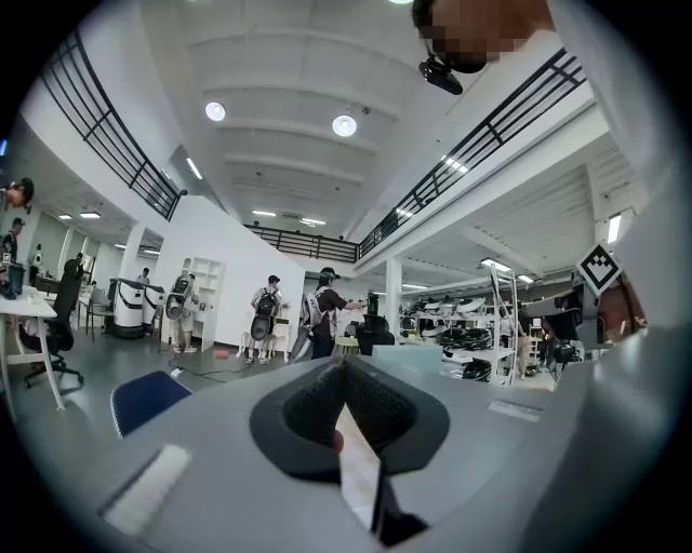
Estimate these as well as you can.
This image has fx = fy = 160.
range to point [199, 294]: 279 centimeters
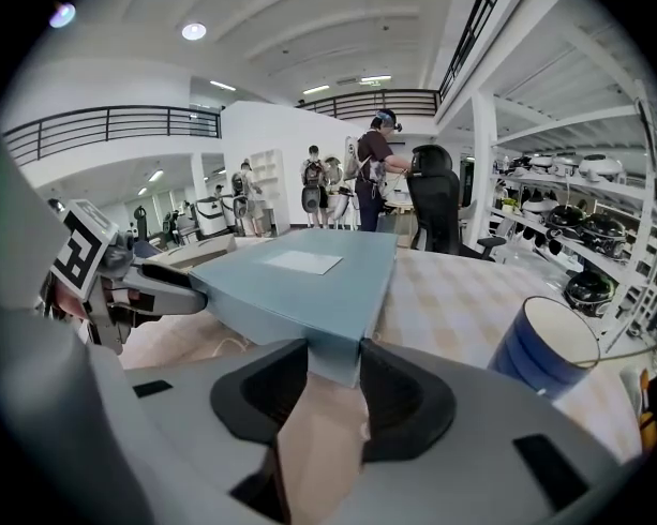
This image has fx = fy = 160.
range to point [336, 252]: 18 centimeters
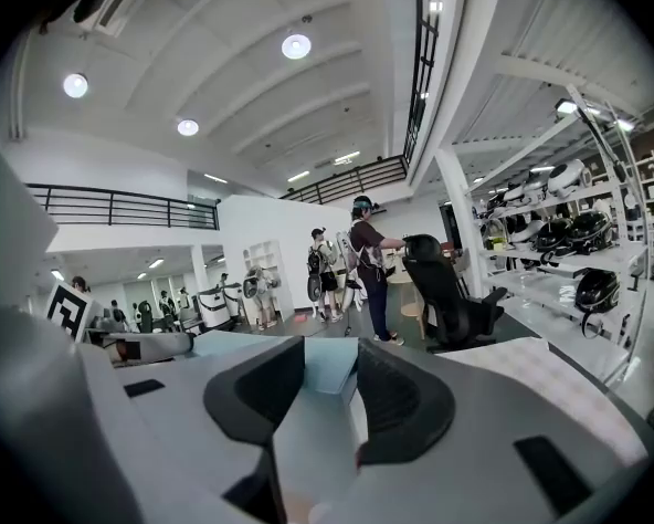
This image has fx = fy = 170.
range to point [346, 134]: 576 centimeters
